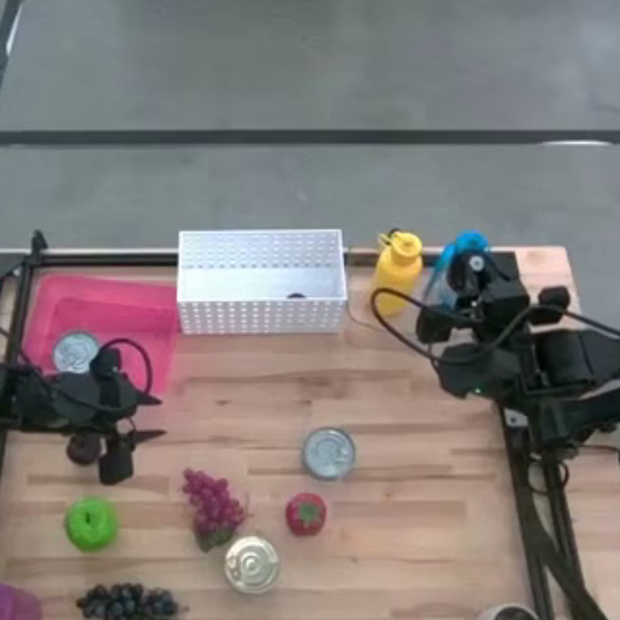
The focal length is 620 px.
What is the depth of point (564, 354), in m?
0.689
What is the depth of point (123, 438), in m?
0.844
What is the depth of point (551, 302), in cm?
77.3
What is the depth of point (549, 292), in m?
0.776
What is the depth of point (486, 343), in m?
0.761
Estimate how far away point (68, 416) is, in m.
0.724
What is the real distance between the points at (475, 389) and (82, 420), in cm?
48.6
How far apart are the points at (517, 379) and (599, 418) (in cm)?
24.5
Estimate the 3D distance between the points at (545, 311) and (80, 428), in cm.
61.7
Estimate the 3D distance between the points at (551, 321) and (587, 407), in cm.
16.1
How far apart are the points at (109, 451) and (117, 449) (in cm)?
1.1
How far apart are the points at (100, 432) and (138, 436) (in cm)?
5.5
